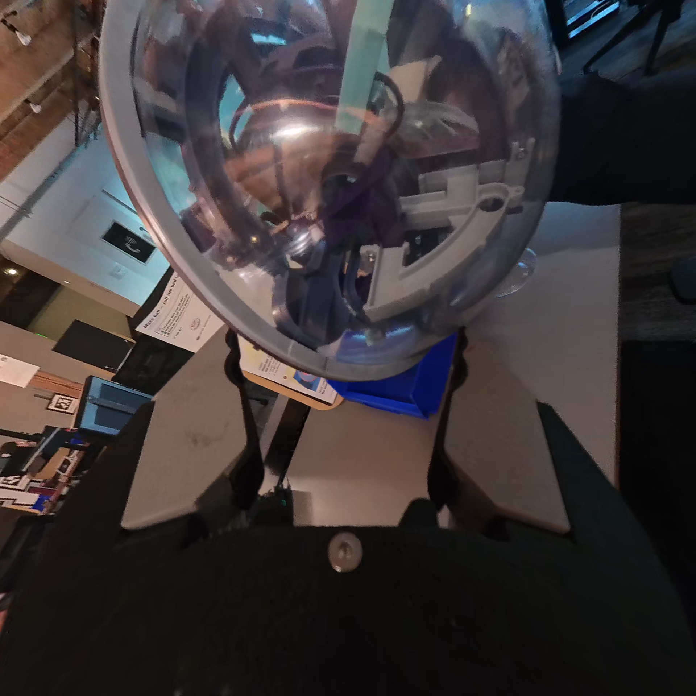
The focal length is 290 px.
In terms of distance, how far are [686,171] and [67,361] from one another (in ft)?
19.890

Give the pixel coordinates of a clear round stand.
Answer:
(523, 271)

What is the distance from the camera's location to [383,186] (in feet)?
0.274

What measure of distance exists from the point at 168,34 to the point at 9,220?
7472mm

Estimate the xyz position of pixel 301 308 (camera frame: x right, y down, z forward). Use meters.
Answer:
(-0.014, -0.012, 0.089)

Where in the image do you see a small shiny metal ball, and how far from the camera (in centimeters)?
[301,243], 8.5 centimeters

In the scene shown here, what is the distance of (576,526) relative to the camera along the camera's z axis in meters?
0.057

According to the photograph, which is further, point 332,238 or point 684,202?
point 684,202

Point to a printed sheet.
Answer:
(290,373)

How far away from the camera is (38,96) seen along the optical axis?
14.396ft

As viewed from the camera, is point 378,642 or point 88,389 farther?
point 88,389

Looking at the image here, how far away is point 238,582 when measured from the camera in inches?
1.82

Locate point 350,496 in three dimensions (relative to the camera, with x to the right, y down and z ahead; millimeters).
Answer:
(4, 278, 547)

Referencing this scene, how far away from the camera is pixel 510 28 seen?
0.082m

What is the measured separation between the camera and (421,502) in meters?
0.060

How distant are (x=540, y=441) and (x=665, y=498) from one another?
1.781 ft

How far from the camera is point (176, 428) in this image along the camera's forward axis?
7.7 centimetres

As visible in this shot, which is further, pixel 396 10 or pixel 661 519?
pixel 661 519

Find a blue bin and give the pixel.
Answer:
[395, 395]

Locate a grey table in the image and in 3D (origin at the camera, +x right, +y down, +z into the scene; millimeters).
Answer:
(546,357), at (291, 15, 428)

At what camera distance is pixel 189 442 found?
0.241 feet

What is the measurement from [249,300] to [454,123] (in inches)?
3.05
